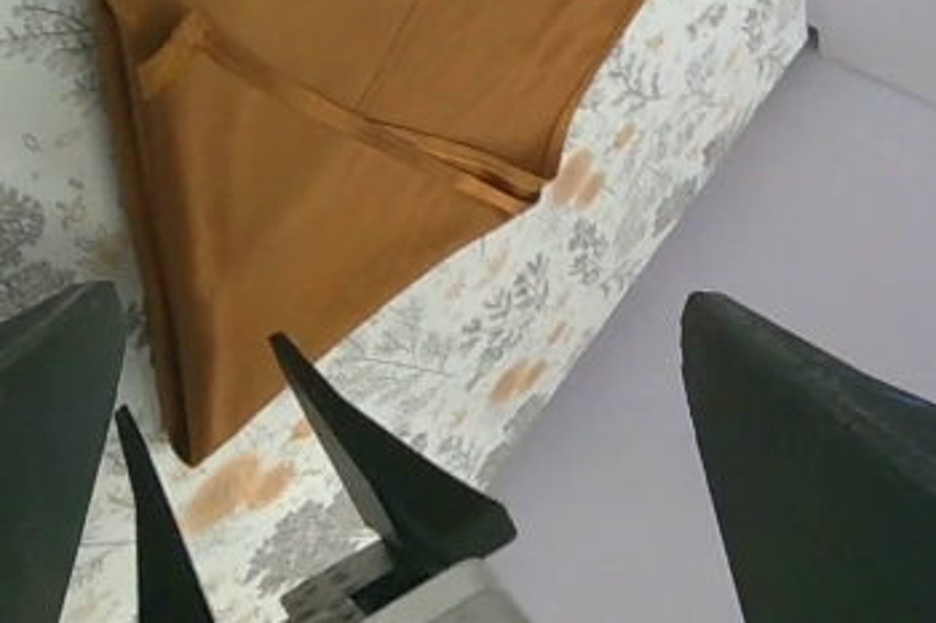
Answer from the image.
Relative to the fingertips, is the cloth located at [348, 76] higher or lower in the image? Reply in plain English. The cloth located at [348, 76] is higher in the image.
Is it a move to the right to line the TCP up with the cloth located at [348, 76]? no
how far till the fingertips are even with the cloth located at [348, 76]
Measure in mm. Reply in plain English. Something like 198 mm.
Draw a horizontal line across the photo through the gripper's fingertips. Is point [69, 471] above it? No.
